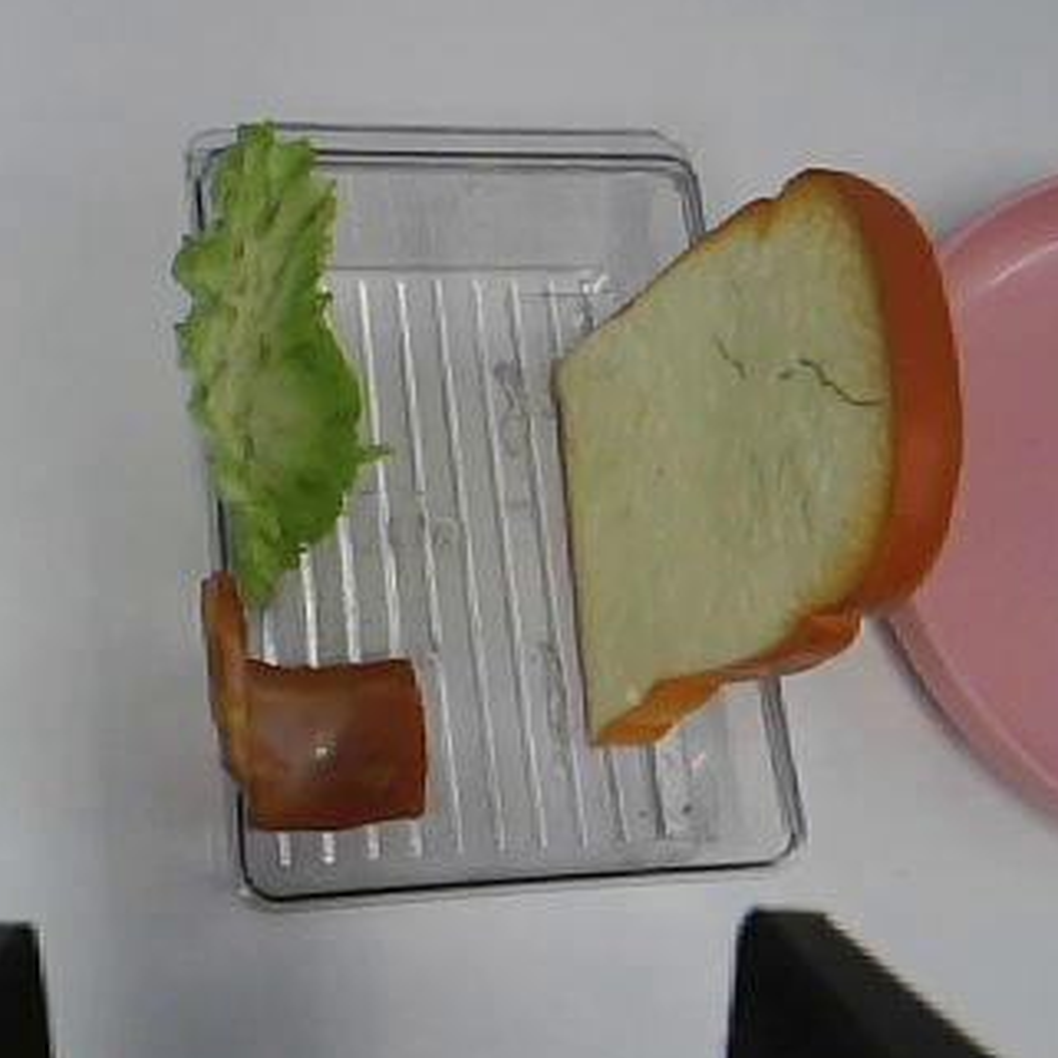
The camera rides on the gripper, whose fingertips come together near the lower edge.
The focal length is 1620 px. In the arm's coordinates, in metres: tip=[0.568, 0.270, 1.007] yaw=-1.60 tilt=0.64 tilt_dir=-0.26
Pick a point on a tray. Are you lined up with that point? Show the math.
Tray: pixel (489, 248)
Going straight down, the gripper lands at: (152, 1034)
Gap right in the picture ≈ 0.084 m
Gap up in the picture ≈ 0.215 m
Picture right, in the arm's axes = (cos(yaw), sin(yaw)) = (cos(-1.60), sin(-1.60)) = (-0.029, -1.000)
Picture up, in the arm's axes = (-sin(yaw), cos(yaw)) = (1.000, -0.029)
Move = gap right * picture right + gap up * picture up = 0.084 * (-0.029, -1.000) + 0.215 * (1.000, -0.029) = (0.213, -0.090) m
New position = tip + move = (0.568, 0.270) + (0.213, -0.090) = (0.781, 0.180) m
Distance to move = sqrt(0.213^2 + (-0.090)^2) = 0.231 m
Lined up (within 0.02 m)? 0.231 >= 0.02, so no
